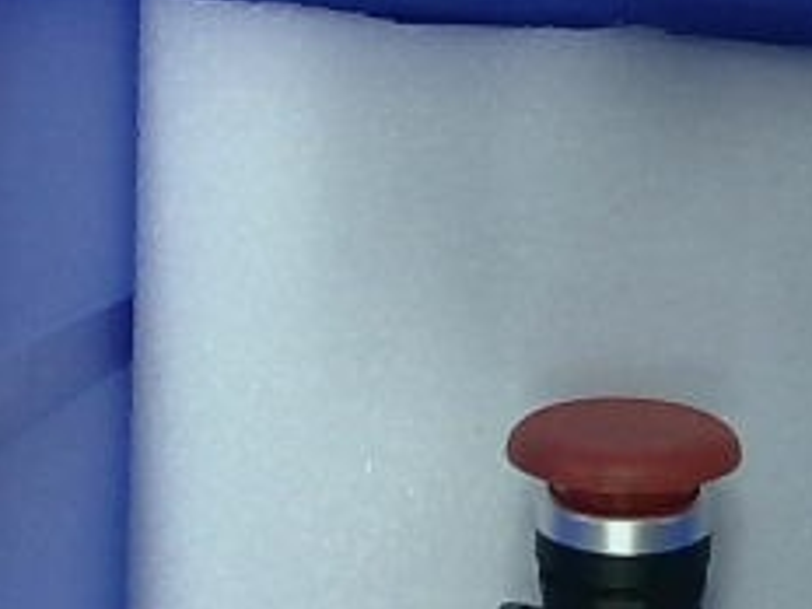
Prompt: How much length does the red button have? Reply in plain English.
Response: 36 mm end to end.

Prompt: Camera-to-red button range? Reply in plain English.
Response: Somewhere near 252 mm.

